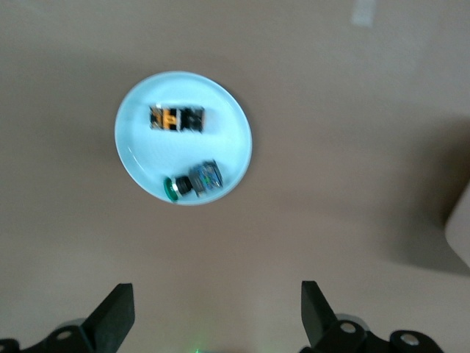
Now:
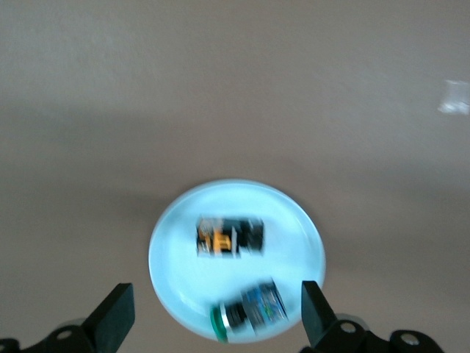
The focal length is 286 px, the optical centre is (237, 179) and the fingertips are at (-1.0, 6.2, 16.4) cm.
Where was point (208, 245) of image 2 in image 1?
[159, 121]
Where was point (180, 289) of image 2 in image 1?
[141, 163]
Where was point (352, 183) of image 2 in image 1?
[277, 83]
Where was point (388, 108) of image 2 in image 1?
[308, 18]
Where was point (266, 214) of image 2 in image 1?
[208, 104]
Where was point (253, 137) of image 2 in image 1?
[198, 37]
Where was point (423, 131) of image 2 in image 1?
[336, 40]
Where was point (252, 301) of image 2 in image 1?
[196, 174]
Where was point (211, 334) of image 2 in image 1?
[164, 197]
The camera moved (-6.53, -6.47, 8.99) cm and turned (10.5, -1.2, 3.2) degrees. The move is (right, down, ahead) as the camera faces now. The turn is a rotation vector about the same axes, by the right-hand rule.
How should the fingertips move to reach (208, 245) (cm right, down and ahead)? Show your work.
Match in image 1: (159, 121)
Lens distortion: small
Corrected for the turn = (159, 121) rotated by (-10.5, 1.2, -3.2) degrees = (165, 178)
Disparity in y = 178 − 245 = -67 px
Pixels from centre = 178 − 179 = -1 px
Depth = (focal length × move down − pixels from centre × move ahead) ÷ disparity = (286 × (-6.47) − (-1) × 8.99) ÷ (-67) = (-1850.42 − (-8.99)) ÷ (-67) = -1841.43 ÷ (-67) = 27.5 cm
Right of the camera = (x − centre x) × depth ÷ focal length = (208 − 237) × 27.5 ÷ 286 = -2.8 cm
Down from the camera = (y − centre y) × depth ÷ focal length = (245 − 179) × 27.5 ÷ 286 = 6.3 cm
Offset = (right, down, depth) − fingertips = (-2.8, 6.3, 27.5) − (-1.0, 6.2, 16.4) = (-1.8, 0.1, 11.1) cm
Between the fingers? no
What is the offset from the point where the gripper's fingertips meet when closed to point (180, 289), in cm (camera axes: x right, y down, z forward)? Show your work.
Match in image 1: (141, 163)
Lens distortion: small
Corrected for the turn = (141, 163) rotated by (-10.5, 1.2, -3.2) degrees = (148, 221)
Disparity in y = 221 − 289 = -68 px
Pixels from centre = 221 − 179 = 42 px
Depth = (focal length × move down − pixels from centre × move ahead) ÷ disparity = (286 × (-6.47) − 42 × 8.99) ÷ (-68) = (-1850.42 − 377.58) ÷ (-68) = -2228 ÷ (-68) = 32.8 cm
Right of the camera = (x − centre x) × depth ÷ focal length = (180 − 237) × 32.8 ÷ 286 = -6.5 cm
Down from the camera = (y − centre y) × depth ÷ focal length = (289 − 179) × 32.8 ÷ 286 = 12.6 cm
Offset = (right, down, depth) − fingertips = (-6.5, 12.6, 32.8) − (-1.0, 6.2, 16.4) = (-5.5, 6.4, 16.4) cm
Between the fingers? no
